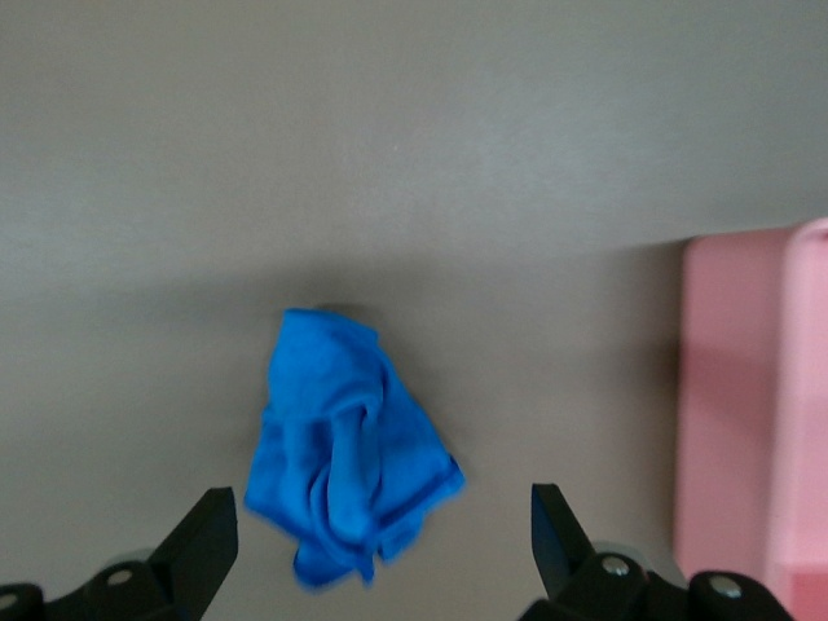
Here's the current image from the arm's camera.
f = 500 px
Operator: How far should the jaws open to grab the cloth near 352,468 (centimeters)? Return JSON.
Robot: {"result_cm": 10.3}
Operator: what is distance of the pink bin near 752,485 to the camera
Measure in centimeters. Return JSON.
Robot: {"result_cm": 22.9}
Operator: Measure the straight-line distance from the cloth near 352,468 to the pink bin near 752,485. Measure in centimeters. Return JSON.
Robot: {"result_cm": 18.7}
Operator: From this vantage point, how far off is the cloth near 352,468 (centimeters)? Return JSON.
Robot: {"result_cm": 24.5}
